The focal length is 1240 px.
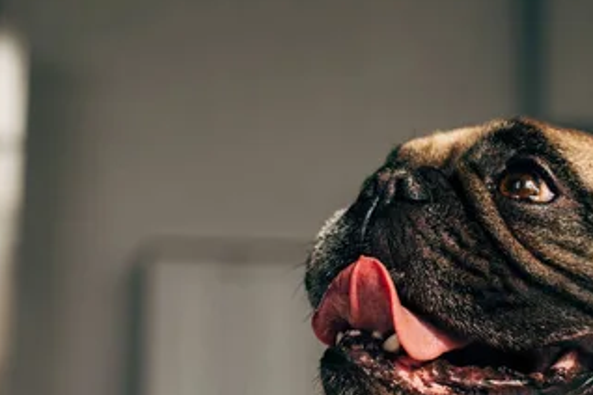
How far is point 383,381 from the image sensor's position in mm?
926

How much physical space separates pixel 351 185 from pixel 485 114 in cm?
55

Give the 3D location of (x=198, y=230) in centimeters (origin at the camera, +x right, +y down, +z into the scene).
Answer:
(-34, 12, 438)

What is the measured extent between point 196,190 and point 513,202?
11.3 ft

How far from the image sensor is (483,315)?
94 centimetres

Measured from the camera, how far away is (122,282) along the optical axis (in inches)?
170

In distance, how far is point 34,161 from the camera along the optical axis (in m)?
4.32

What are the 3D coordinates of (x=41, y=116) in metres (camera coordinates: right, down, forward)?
(-0.88, -0.28, 4.34)

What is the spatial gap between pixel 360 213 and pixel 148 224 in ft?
11.1

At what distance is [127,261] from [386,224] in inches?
134

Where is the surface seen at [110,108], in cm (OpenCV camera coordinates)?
(-65, -31, 440)

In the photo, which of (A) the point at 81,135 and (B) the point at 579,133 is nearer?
(B) the point at 579,133

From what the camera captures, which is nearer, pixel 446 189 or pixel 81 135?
pixel 446 189

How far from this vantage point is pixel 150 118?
442 centimetres

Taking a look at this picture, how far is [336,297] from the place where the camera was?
3.19ft

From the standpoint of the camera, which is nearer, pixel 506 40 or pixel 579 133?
pixel 579 133

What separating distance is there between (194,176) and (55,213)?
0.50 m

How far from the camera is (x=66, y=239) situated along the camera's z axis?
4331mm

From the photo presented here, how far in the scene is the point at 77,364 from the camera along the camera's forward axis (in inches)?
168

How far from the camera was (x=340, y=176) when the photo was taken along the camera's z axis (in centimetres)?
447

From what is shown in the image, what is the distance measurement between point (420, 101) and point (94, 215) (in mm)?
1238
